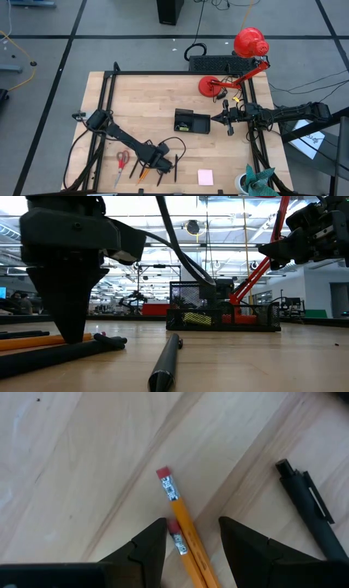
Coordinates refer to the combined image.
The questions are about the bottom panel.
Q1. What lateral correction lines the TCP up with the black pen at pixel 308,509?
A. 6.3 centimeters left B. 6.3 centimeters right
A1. B. 6.3 centimeters right

